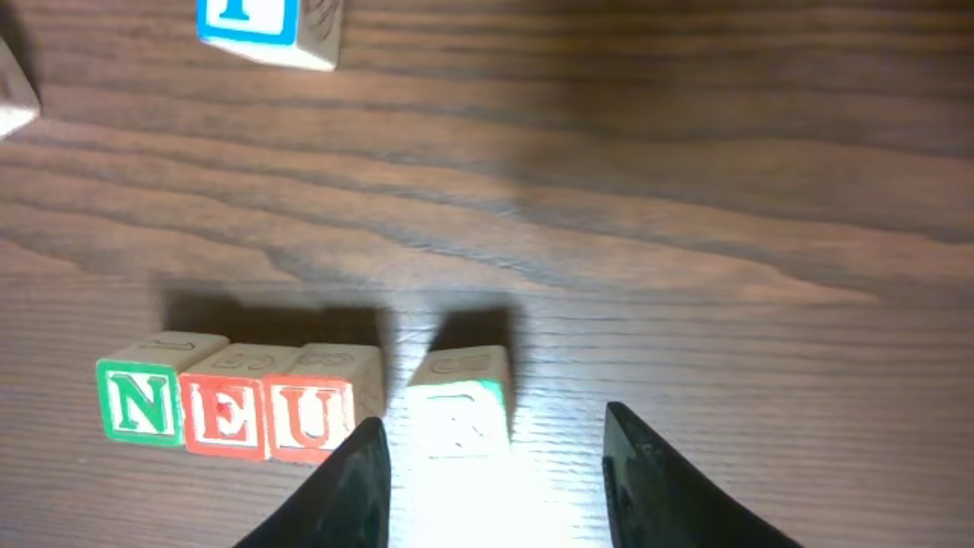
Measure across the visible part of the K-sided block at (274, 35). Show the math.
Actual span ≈ 4.0 cm
Opposite edges: (198, 35), (338, 35)
Span in the image = 338 − 198 = 140 px
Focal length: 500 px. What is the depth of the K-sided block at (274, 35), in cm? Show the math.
Distance = focal length × actual span ÷ span in the image = 500 × 4.0 ÷ 140 = 14.3 cm
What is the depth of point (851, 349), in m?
0.165
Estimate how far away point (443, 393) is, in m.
0.150
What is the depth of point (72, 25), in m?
0.174
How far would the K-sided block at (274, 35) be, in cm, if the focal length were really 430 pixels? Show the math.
Distance = focal length × actual span ÷ span in the image = 430 × 4.0 ÷ 140 = 12.3 cm
